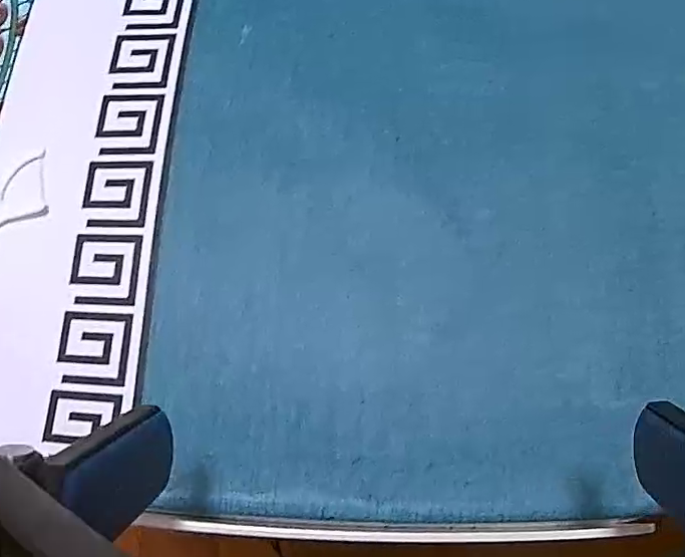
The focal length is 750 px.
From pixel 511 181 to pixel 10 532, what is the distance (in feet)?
0.642

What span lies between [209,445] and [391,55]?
0.143 m

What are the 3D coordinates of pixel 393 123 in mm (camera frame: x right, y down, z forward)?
(17, -51, 245)

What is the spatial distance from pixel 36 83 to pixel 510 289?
6.98 inches

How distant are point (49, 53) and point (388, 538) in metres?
0.200

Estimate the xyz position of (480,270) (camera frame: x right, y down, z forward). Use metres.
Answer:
(0.042, -0.002, 0.228)

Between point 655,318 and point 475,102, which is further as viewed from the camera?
point 475,102

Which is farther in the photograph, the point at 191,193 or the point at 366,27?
the point at 366,27

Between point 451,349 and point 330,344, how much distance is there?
0.036m

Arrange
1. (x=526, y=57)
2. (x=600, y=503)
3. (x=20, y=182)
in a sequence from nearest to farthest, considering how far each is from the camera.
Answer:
1. (x=600, y=503)
2. (x=20, y=182)
3. (x=526, y=57)

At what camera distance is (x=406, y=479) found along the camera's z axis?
8.13 inches

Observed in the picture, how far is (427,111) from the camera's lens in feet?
0.807

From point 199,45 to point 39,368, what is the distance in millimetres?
123

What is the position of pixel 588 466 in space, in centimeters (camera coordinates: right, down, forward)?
(7.1, 5.6, 20.8)

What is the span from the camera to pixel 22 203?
0.756ft

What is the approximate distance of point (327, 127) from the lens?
24.3cm

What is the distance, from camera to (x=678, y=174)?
241mm

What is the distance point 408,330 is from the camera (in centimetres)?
22.2

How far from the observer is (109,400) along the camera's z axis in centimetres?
20.9

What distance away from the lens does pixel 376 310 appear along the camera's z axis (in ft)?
0.733

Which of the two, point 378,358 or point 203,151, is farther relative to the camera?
point 203,151

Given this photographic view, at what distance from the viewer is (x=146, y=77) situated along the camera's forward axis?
24.8 cm

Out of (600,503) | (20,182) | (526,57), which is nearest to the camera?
(600,503)
